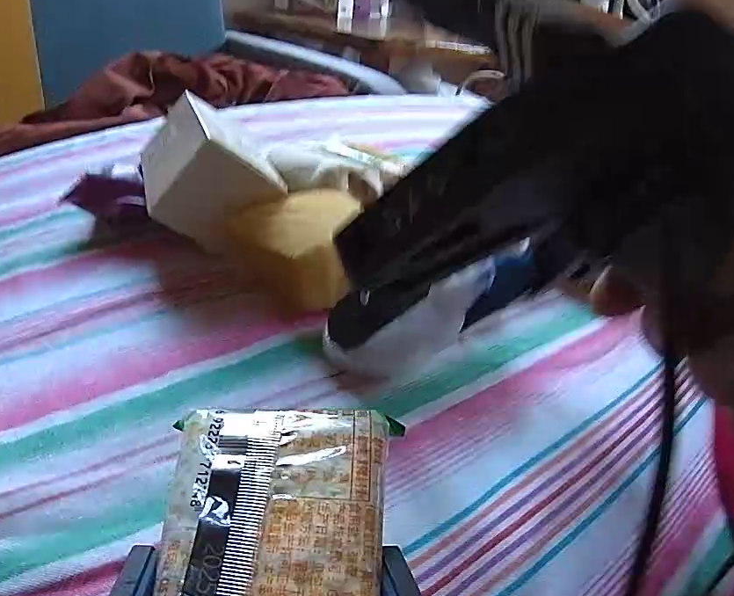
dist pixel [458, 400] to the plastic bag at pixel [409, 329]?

3.5 cm

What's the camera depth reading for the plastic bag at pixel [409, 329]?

21.0 cm

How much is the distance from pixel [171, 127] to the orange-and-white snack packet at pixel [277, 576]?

26.6 cm

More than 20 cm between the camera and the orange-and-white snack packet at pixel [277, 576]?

no

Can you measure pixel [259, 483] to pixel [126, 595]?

3.9 cm

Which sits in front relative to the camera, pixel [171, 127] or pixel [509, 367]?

pixel [509, 367]

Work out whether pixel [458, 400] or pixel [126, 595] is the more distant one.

pixel [458, 400]

